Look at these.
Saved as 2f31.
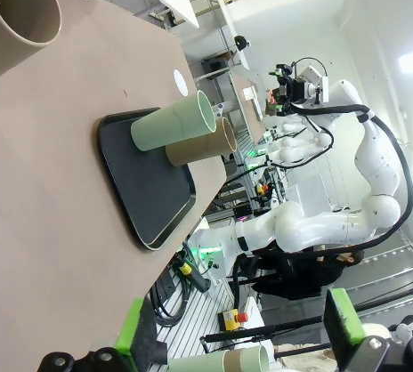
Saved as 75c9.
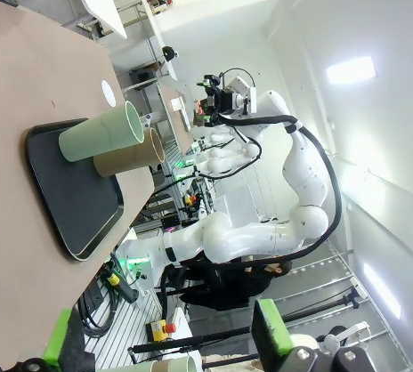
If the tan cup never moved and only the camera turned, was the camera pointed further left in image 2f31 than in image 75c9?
yes
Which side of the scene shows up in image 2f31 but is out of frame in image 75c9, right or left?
left
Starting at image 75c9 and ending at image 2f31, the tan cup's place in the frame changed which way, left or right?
right
